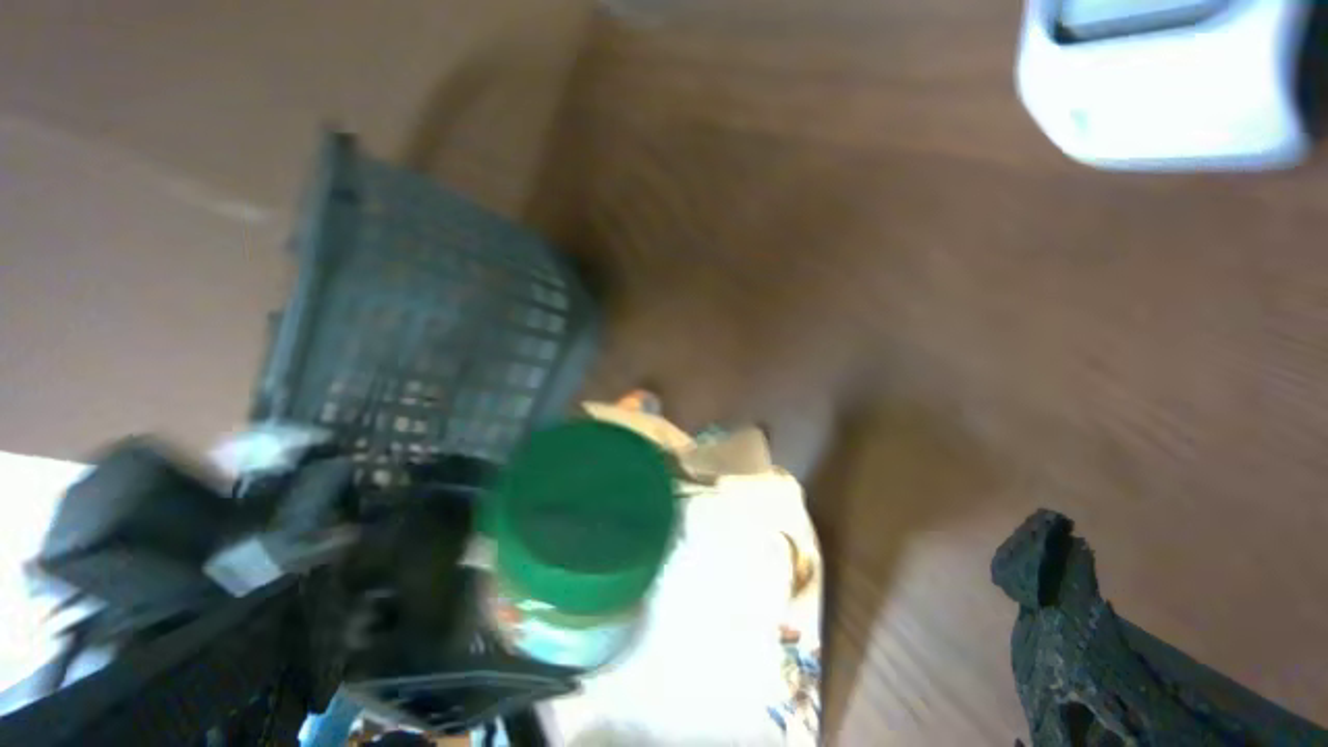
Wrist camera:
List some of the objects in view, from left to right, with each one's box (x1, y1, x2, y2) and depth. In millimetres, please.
1. gray plastic basket: [253, 133, 598, 486], 592 mm
2. white plastic device: [1017, 0, 1309, 170], 256 mm

